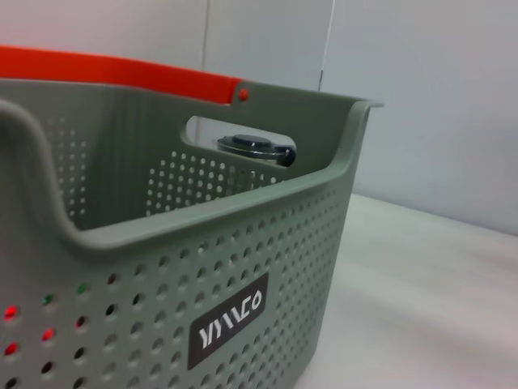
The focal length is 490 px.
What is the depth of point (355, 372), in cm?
36.6
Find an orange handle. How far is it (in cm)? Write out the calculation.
Position in the image: (122, 72)
Endpoints: (118, 84), (121, 58)
Apparent span = √((121 − 118)² + (84 − 58)²) = 26 px
Real span ≈ 2.3 cm
Distance from the camera = focal length × real span / apparent span = 490 × 2.3 / 26 = 43.3 cm
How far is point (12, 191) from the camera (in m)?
0.110
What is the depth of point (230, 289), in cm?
20.1
